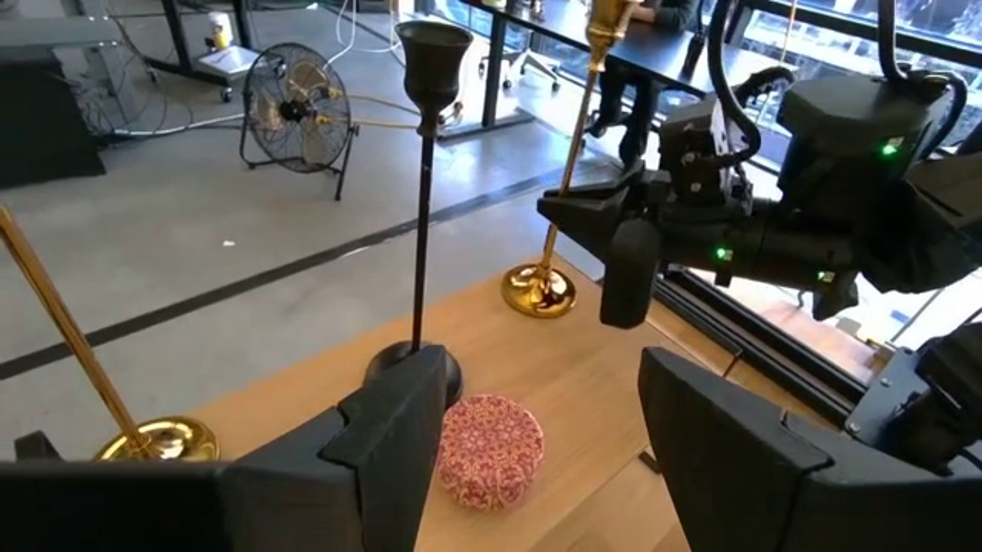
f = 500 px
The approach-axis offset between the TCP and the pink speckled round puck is 5 inches.
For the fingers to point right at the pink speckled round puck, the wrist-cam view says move down.
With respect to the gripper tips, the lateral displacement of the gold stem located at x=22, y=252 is 7 inches to the left.
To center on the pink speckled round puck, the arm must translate left.
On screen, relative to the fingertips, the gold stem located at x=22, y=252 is higher.
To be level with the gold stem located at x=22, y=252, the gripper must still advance 3 inches.
